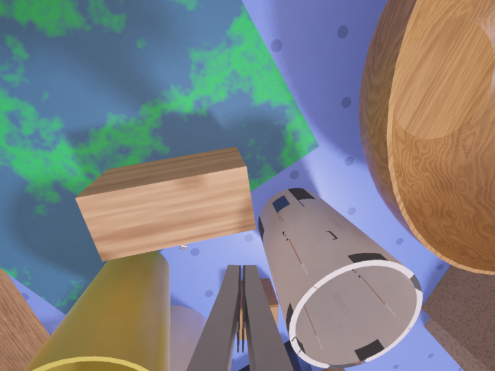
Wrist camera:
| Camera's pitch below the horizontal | 67 degrees |
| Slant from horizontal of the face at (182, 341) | 90 degrees |
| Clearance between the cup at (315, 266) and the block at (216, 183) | 2 centimeters |
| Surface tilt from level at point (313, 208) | 87 degrees |
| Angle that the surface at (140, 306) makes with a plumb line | 6 degrees |
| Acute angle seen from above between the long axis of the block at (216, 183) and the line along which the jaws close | 9 degrees |
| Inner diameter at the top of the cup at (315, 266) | 7 centimeters |
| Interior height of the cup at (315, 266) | 11 centimeters |
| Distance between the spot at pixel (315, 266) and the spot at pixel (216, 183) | 7 centimeters |
